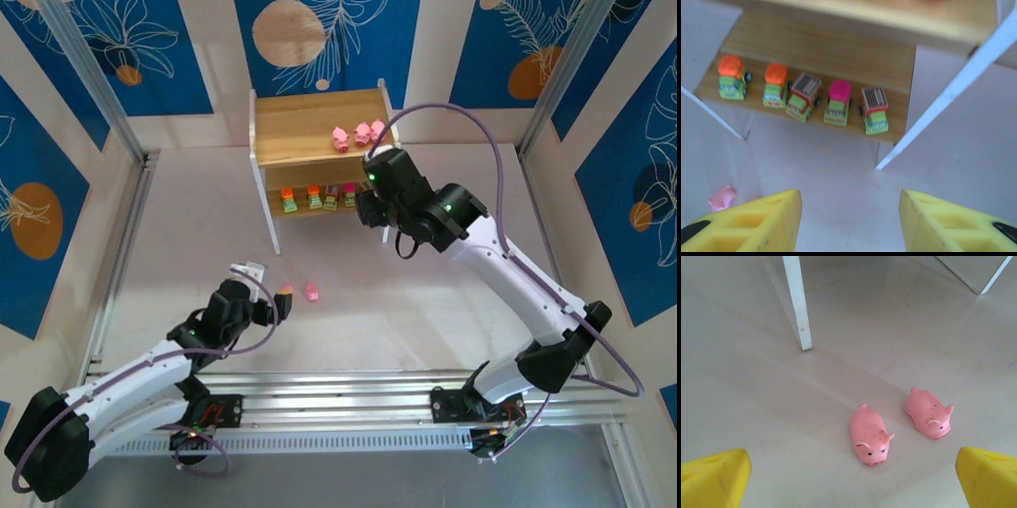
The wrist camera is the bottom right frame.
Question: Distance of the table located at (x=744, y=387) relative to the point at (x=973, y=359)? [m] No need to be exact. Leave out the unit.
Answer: 0.26

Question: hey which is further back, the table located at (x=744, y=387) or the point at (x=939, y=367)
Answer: point at (x=939, y=367)

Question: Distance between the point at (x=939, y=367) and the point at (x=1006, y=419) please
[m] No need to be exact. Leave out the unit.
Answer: 0.08

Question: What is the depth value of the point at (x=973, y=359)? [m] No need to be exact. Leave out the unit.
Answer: 0.25

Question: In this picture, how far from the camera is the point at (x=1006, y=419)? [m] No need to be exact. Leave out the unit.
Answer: 0.21

